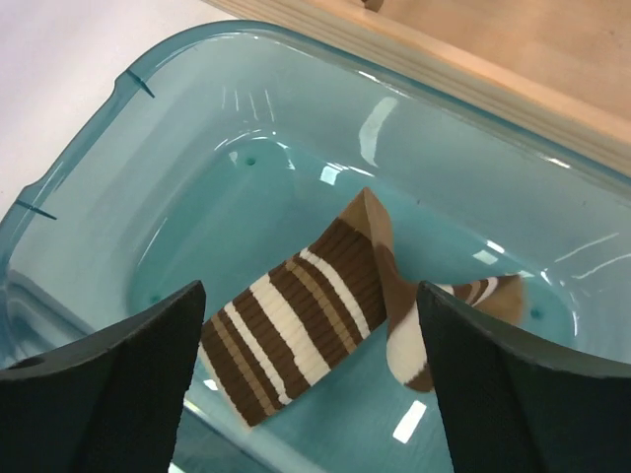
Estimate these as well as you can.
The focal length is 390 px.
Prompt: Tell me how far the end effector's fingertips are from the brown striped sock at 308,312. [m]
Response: ~0.104 m

